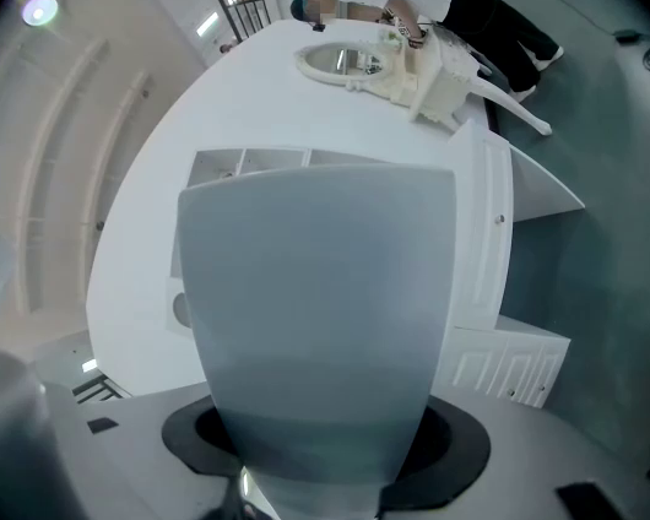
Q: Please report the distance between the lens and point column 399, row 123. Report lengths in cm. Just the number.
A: 102.4
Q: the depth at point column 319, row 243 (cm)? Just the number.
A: 4.6
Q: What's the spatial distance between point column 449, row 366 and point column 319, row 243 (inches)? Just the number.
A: 22.8
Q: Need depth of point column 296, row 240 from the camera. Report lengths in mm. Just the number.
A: 47
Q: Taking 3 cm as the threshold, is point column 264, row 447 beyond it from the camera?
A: Yes
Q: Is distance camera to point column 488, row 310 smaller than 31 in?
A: Yes
